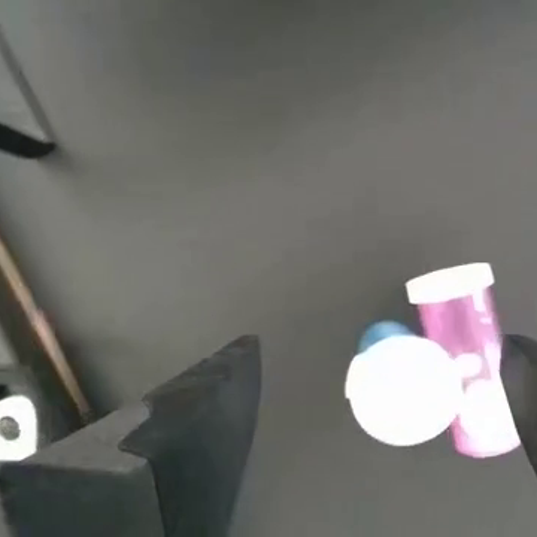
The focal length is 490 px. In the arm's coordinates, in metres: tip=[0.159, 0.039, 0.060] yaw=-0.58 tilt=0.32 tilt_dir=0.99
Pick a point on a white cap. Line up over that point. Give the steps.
White cap: at (403, 391)
Where the gripper would land: (374, 349)
Error right in the image ≈ 0.007 m
Error up in the image ≈ -0.011 m
Image right, in the arm's axes = (cos(yaw), sin(yaw)) = (cos(-0.58), sin(-0.58)) = (0.836, -0.548)
Image up, in the arm's axes = (-sin(yaw), cos(yaw)) = (0.548, 0.836)
Move = error right · image right + error up · image up = 0.007 · (0.836, -0.548) + (-0.011) · (0.548, 0.836) = (0.000, -0.013) m
Target = tip + move = (0.159, 0.039) + (0.000, -0.013) = (0.159, 0.026) m
Length of the move = √(0.000² + (-0.013)²) = 0.013 m
Lined up before moving (within 0.02 m)? 0.013 < 0.02, so yes
